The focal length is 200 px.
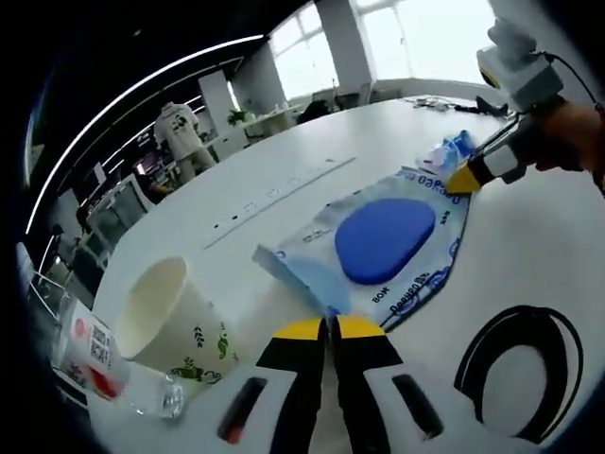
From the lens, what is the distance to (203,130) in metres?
4.10

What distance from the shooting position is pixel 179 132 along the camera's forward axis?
1596mm

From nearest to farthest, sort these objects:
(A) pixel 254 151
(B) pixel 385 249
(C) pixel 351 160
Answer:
(B) pixel 385 249, (C) pixel 351 160, (A) pixel 254 151

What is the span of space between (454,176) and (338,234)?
14.1 centimetres

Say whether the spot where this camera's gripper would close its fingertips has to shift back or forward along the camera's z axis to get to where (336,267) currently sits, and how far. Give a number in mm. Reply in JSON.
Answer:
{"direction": "forward", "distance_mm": 31}

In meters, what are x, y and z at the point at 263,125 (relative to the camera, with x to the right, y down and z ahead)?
(-1.037, -1.902, 3.052)

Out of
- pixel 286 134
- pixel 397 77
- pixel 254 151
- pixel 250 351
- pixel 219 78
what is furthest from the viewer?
pixel 219 78

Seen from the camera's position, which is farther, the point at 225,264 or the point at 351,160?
the point at 351,160

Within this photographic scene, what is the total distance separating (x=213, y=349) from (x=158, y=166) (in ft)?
11.01

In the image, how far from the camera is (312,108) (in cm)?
206.1

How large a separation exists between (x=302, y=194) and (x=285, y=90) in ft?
14.27

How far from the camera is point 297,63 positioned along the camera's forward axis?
8.784 ft

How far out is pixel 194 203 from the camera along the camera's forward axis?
1.344 ft

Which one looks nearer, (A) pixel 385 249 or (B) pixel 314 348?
(B) pixel 314 348

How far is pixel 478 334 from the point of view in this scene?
3.44 inches

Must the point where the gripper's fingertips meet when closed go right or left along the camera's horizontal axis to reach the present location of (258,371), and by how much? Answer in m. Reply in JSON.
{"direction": "left", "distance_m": 0.020}

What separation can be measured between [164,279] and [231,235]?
161 millimetres

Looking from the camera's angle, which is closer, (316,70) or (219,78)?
(316,70)

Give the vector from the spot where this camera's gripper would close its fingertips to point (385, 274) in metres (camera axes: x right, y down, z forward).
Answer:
(0.048, -0.021, 0.014)

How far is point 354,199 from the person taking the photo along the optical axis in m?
0.21

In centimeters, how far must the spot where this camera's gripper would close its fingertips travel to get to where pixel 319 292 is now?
1.7

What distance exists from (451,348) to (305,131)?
72.5 cm

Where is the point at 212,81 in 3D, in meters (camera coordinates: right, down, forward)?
(-2.798, -3.856, 3.408)

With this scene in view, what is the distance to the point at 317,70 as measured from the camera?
2537 mm

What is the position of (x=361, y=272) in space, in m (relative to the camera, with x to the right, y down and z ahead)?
(0.029, 0.029, 0.142)

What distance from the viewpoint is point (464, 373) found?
73mm

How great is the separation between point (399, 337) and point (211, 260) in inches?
8.65
